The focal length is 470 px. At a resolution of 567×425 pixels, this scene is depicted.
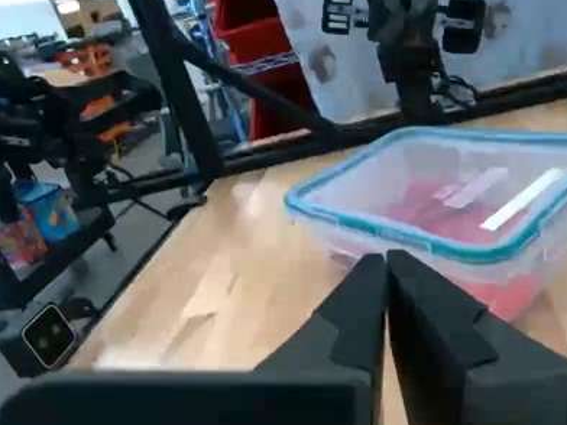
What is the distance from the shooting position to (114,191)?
2.884ft

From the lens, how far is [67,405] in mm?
37

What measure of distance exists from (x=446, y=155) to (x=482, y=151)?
4.2 centimetres

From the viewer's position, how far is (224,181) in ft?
2.565

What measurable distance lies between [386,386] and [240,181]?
0.515m

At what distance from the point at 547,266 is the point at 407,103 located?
443 mm

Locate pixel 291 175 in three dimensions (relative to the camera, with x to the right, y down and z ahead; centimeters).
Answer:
(1.4, -5.5, 70.5)

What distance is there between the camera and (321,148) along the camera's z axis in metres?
0.779

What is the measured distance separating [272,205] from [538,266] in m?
0.371

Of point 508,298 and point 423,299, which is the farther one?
point 508,298

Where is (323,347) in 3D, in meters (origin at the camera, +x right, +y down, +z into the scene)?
(0.006, 0.018, 0.064)

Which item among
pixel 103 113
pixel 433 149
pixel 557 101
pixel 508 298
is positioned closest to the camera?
pixel 508 298

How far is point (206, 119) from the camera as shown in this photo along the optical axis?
0.788 meters

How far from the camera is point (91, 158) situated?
833 millimetres

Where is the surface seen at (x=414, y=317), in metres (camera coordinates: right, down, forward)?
(0.023, 0.018, 0.079)

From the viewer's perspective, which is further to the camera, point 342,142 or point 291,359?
point 342,142

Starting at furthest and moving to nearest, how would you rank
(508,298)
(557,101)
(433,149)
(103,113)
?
(103,113) → (557,101) → (433,149) → (508,298)

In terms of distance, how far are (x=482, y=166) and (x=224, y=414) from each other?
1.333 feet

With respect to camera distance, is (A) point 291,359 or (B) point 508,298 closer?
(A) point 291,359

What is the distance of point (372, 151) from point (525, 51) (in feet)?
2.973

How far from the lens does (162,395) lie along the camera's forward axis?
0.036 metres

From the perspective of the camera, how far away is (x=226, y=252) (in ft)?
1.756

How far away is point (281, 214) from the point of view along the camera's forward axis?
1.909 ft
